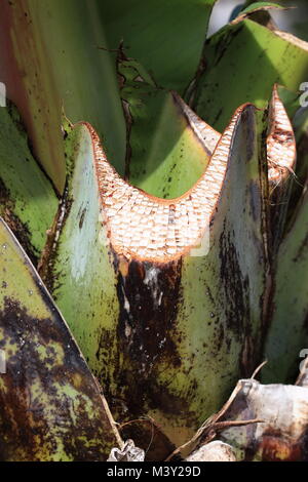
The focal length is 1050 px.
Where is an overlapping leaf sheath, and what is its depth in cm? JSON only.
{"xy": [166, 280], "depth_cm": 89.7}
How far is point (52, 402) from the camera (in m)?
0.909
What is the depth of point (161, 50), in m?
1.205
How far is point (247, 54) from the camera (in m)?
1.228
